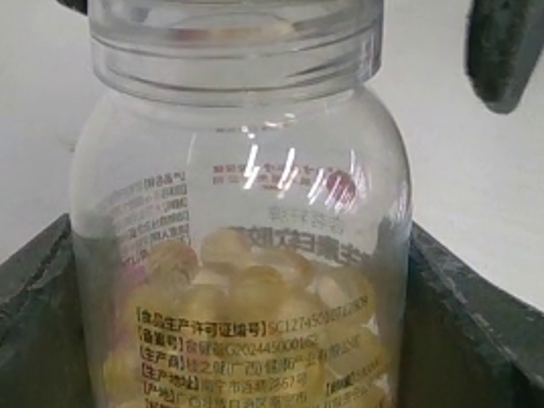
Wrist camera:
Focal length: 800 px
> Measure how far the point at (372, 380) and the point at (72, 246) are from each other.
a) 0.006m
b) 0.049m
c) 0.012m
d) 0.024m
b) 0.049m
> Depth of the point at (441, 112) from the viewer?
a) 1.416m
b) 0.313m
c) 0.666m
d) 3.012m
b) 0.313m
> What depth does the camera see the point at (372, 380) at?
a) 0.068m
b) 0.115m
b) 0.115m
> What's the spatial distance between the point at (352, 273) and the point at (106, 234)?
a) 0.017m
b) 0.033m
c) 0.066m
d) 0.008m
b) 0.033m
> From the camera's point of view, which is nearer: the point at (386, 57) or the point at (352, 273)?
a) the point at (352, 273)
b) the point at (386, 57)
a) the point at (352, 273)
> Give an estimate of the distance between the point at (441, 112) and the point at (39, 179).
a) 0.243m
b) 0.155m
b) 0.155m
